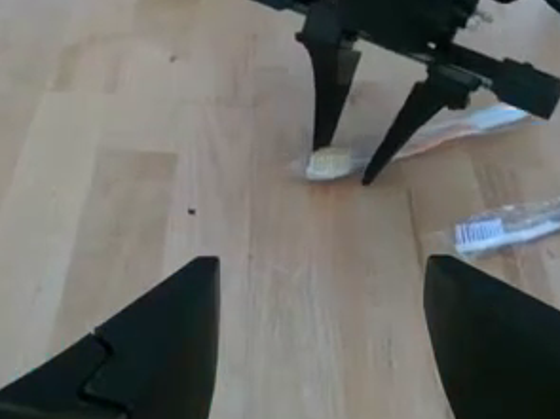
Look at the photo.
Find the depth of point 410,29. 11.3 in
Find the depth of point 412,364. 11.9 in
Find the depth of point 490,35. 19.1 in
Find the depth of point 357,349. 12.0 in
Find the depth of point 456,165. 15.3 in
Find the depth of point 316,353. 11.9 in
